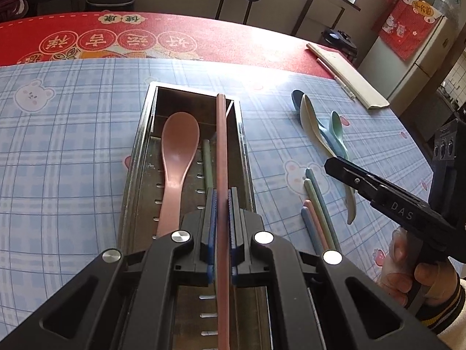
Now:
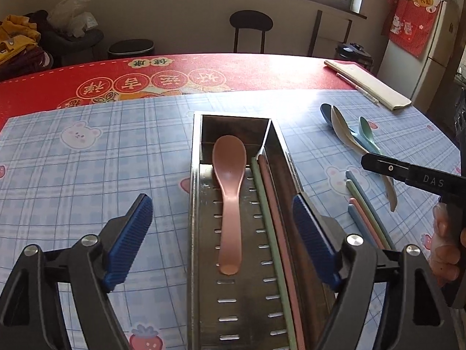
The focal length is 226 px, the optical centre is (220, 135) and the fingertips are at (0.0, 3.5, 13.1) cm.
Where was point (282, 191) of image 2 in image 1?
[232, 184]
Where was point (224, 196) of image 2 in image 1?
[166, 181]
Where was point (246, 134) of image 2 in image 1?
[204, 111]
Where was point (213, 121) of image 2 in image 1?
[169, 94]
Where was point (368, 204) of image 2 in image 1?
[323, 209]
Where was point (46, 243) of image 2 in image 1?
out of view
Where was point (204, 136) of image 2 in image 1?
[158, 110]
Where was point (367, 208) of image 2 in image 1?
[321, 213]
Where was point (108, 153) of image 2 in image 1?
[58, 118]
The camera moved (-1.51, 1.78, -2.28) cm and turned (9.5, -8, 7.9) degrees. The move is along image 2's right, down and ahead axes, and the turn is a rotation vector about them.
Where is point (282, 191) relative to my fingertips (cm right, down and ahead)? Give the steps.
In image 1: (232, 184)
Lens distortion: too large to triangulate
Estimated depth ≈ 20.7 cm
Right of the camera ≈ 6.0 cm
Down from the camera ≈ 5.4 cm
From the fingertips = (right, down, depth) - fingertips = (6.0, 5.4, 20.7) - (0.0, 3.5, 13.1) = (6.0, 1.9, 7.6) cm
Between the fingers? no
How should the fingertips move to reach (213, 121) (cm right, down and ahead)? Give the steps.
In image 1: (169, 94)
Lens distortion: small
With the camera's turn undone = (169, 94) rotated by (-9.5, 8, -7.9) degrees = (199, 137)
Disparity in y = 137 - 121 = 16 px
Pixels from centre = 137 - 135 = 2 px
Depth = (focal length · move down - pixels from centre · move ahead) / disparity = (226 · 1.78 - 2 · (-2.28)) / 16 = (402.28 - (-4.56)) / 16 = 406.84 / 16 = 25.4 cm
Right of the camera = (x - centre x) · depth / focal length = (213 - 220) · 25.4 / 226 = -0.8 cm
Down from the camera = (y - centre y) · depth / focal length = (121 - 135) · 25.4 / 226 = -1.6 cm
From the fingertips = (right, down, depth) - fingertips = (-0.8, -1.6, 25.4) - (0.0, 3.5, 13.1) = (-0.8, -5.1, 12.3) cm
Between the fingers? no
